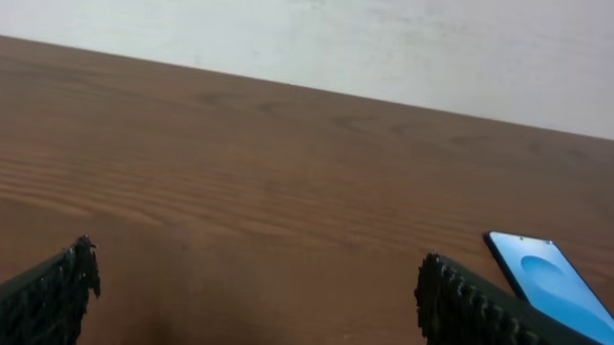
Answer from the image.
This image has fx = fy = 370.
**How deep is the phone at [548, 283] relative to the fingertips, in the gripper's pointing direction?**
Approx. 7 inches.

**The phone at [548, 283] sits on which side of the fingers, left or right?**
My answer: right.

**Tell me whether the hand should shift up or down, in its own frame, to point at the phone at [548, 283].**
Shift down.

